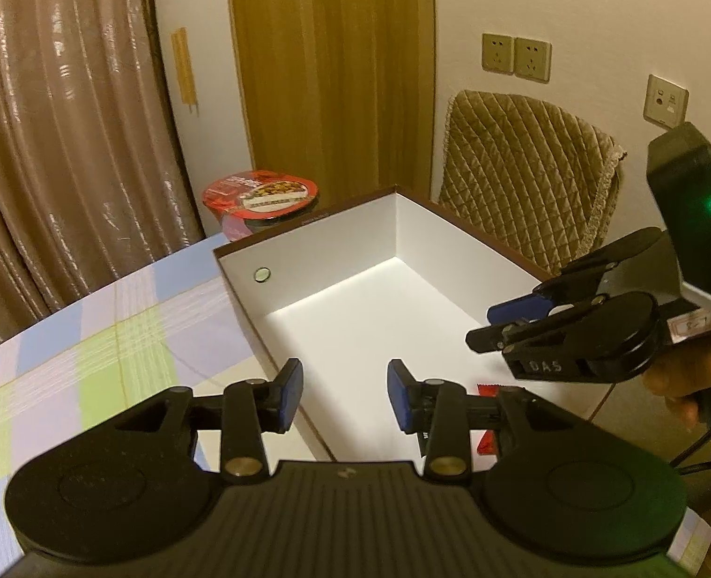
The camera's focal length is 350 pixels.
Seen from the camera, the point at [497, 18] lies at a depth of 52.2 cm.
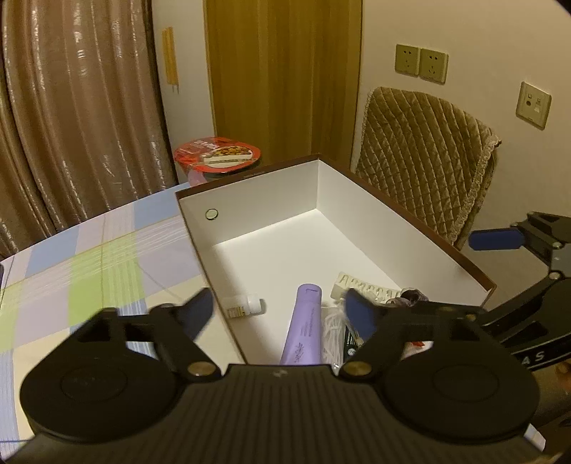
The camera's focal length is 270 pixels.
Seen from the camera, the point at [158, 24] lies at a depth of 78.0 cm.
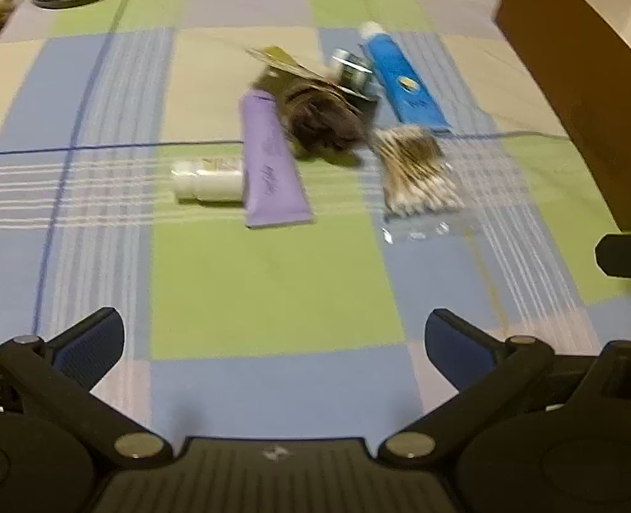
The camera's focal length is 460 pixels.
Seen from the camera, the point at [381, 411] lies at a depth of 23.9 cm.
